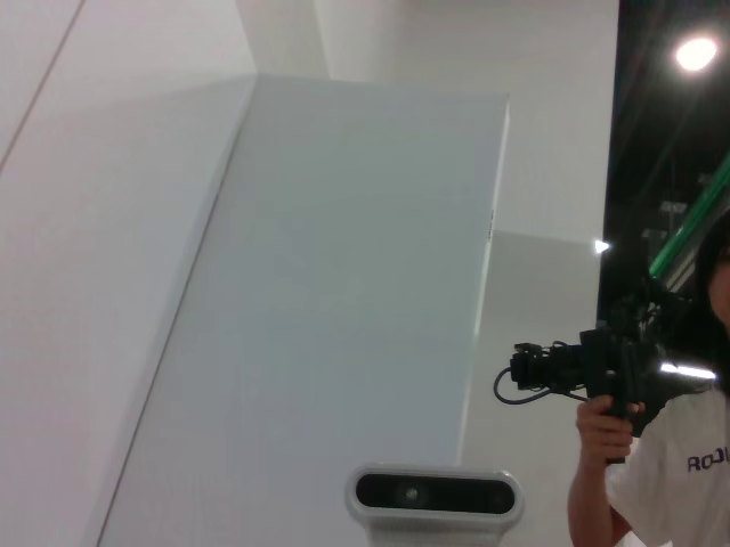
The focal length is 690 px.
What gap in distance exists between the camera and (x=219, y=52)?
965 mm

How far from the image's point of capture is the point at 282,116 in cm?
105.5

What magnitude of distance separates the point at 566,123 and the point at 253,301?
1753 mm

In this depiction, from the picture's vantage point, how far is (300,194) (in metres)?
0.98

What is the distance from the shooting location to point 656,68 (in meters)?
4.35

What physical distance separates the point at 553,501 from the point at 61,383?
1529 mm

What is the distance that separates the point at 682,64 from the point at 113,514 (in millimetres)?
3953

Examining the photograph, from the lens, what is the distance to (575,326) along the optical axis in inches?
80.26

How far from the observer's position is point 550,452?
1.92 m

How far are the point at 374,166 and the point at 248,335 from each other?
306 millimetres

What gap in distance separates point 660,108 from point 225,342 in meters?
4.43

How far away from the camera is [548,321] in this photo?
205.9 centimetres

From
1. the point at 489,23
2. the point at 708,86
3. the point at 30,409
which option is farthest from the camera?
the point at 708,86

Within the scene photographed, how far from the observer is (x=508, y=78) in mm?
2466

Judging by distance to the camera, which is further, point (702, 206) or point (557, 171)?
point (702, 206)

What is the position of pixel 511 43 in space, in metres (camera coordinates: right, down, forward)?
(0.555, -0.847, 2.533)

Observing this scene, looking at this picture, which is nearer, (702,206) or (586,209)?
(586,209)

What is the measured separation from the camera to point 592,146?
229.5 cm

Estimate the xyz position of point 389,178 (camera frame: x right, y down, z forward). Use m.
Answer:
(0.045, -0.141, 0.984)

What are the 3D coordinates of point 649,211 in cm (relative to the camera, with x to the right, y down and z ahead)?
(226.8, -51.4, 545.2)

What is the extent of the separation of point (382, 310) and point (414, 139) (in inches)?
10.95

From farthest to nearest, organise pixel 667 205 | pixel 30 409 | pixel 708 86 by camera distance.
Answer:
1. pixel 667 205
2. pixel 708 86
3. pixel 30 409
